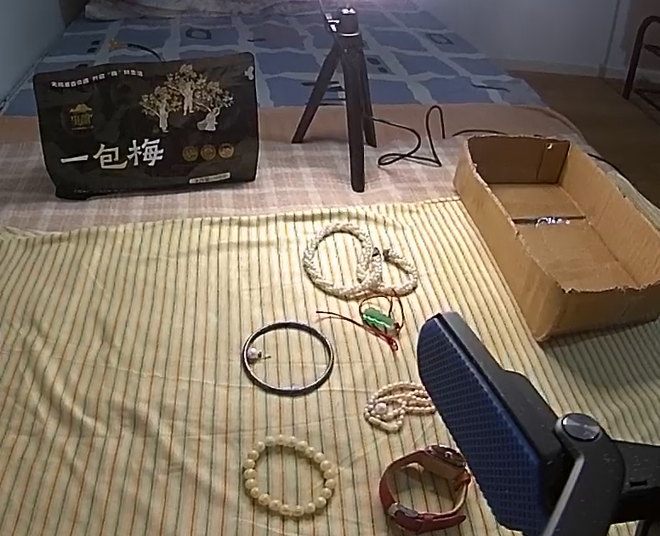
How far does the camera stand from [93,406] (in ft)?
1.112

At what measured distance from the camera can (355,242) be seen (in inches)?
20.47

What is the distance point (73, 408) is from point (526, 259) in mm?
378

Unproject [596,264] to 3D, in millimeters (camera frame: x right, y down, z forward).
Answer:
(292, 10, 519)

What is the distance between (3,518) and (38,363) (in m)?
0.132

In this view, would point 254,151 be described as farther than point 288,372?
Yes

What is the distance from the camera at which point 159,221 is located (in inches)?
20.01

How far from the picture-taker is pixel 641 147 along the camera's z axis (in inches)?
62.18

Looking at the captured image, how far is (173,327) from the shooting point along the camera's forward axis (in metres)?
0.411

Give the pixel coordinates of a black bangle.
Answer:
(288,358)

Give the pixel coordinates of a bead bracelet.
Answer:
(291,477)

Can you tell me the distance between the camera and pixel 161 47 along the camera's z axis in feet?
3.167

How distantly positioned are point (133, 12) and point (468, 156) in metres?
0.964

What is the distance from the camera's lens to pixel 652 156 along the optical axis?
1.540 metres

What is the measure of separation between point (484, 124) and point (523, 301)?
399mm

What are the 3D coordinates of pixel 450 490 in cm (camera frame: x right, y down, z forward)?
(8.9, 15.3, 33.3)

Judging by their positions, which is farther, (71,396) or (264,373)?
(264,373)

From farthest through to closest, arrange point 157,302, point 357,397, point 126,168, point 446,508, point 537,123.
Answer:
point 537,123 → point 126,168 → point 157,302 → point 357,397 → point 446,508

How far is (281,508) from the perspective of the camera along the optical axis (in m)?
0.310
